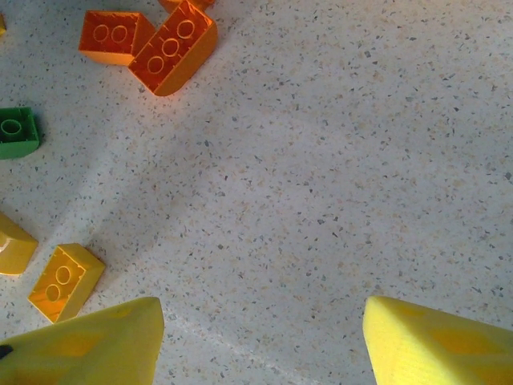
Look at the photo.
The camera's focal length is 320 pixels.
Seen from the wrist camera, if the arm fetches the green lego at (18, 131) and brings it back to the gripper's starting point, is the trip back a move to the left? no
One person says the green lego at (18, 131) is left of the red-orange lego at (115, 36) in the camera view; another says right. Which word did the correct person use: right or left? left
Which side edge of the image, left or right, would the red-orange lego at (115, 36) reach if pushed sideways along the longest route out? right
